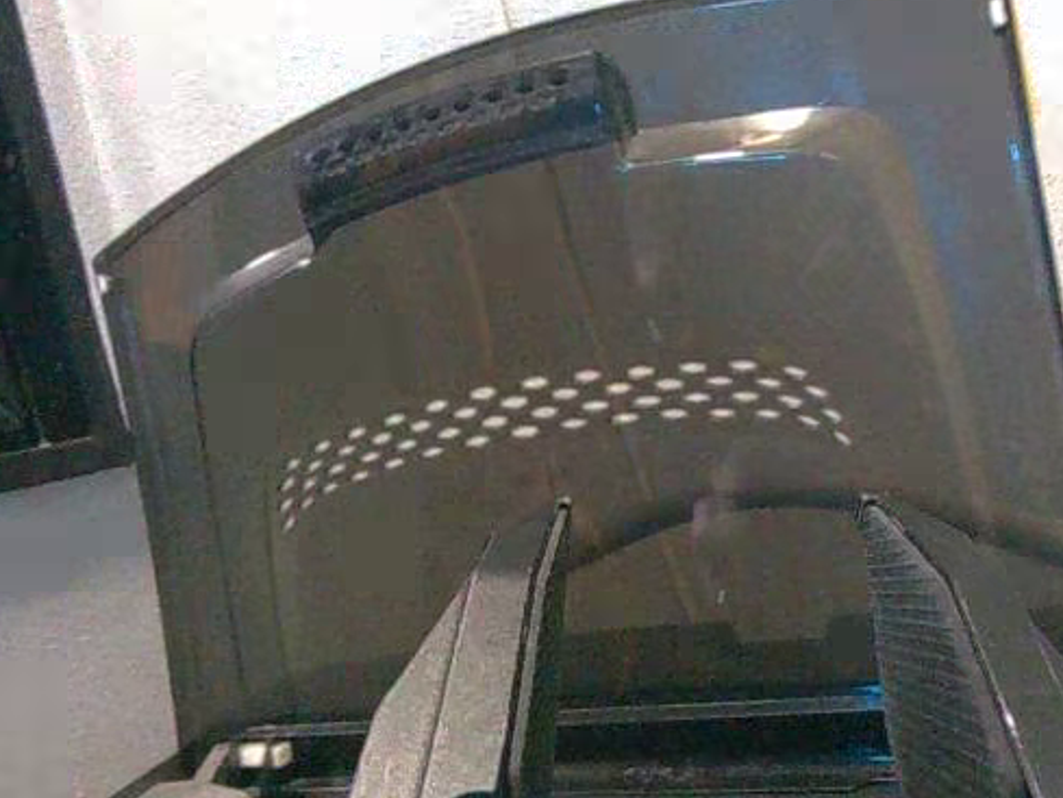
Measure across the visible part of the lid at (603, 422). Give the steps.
Actual size ≈ 27.9 cm
Edge pixels: (536, 29), (651, 700)
Size in pixels = √((651 − 536)² + (700 − 29)²) = 681 px
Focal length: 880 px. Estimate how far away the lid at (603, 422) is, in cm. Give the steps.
Distance = focal length × actual size ÷ size in pixels = 880 × 27.9 ÷ 681 = 36.1 cm
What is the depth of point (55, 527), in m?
0.55
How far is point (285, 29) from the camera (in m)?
0.58
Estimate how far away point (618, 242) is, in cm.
34.7
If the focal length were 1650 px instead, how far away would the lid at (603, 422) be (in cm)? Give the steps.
Distance = focal length × actual size ÷ size in pixels = 1650 × 27.9 ÷ 681 = 67.6 cm
